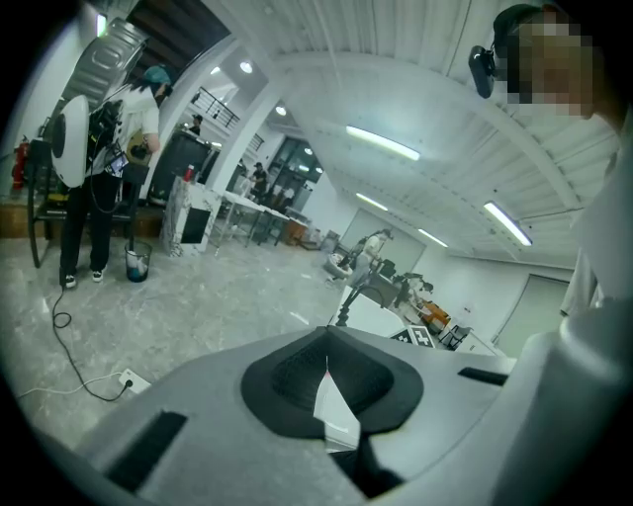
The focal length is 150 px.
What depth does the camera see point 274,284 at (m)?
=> 2.036 m or so.
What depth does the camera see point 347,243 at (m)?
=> 4.995 m or so.
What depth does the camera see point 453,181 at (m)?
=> 1.968 m or so.
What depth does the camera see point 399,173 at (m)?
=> 2.814 m or so.
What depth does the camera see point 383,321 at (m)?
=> 1.480 m or so.
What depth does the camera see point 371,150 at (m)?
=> 2.604 m or so.
